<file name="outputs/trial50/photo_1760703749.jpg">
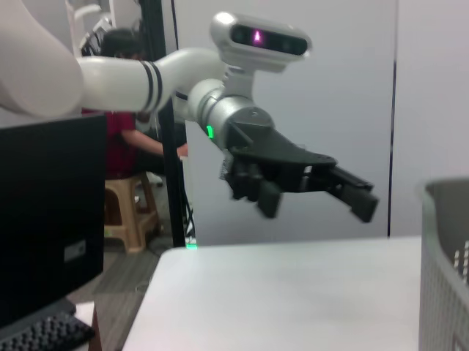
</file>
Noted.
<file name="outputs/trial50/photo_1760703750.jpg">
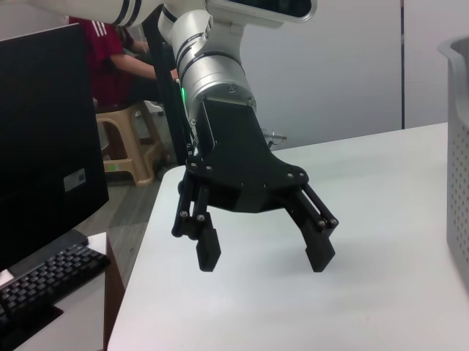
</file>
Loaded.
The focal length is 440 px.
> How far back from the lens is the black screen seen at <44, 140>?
Somewhere near 0.731 meters.
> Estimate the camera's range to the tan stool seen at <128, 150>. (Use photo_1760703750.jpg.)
Around 2.352 meters.
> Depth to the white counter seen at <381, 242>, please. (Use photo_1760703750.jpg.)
Looks like 0.456 meters.
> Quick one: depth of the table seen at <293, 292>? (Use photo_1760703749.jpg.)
It's 0.609 meters away.
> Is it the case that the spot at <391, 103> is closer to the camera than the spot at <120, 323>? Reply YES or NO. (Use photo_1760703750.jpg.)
NO.
